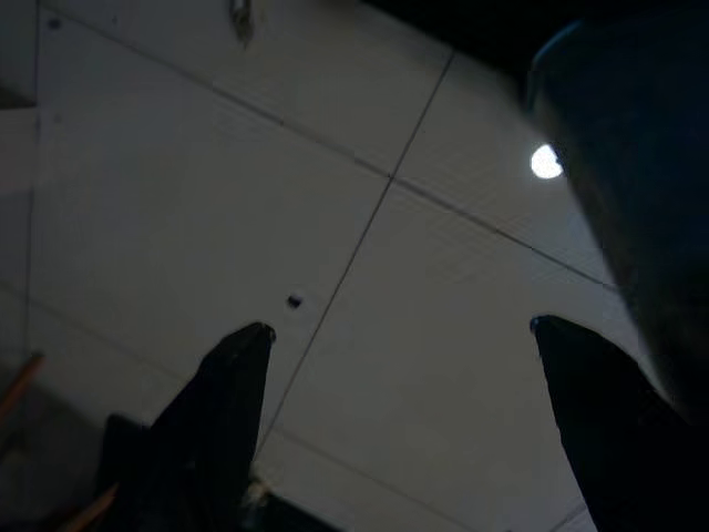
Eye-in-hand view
pixel (407,145) camera distance (cm) ... 66
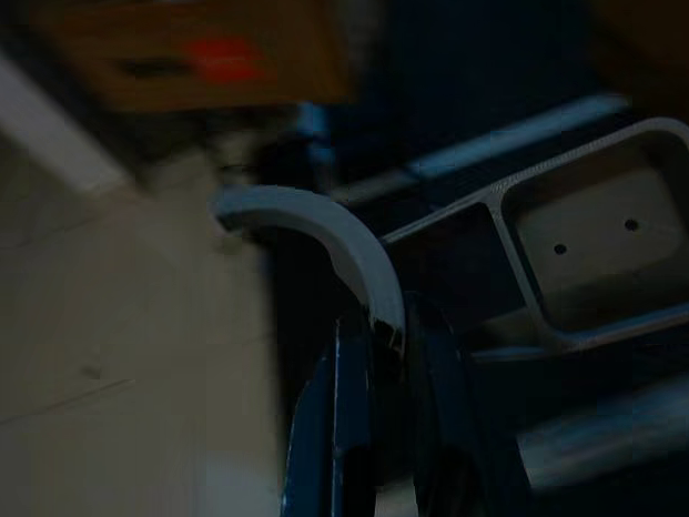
pixel (588,85) camera distance (cm) ... 96
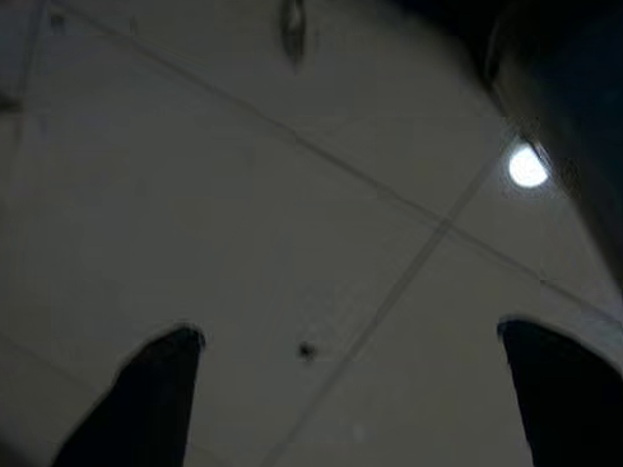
pixel (91,106) camera distance (cm) ... 78
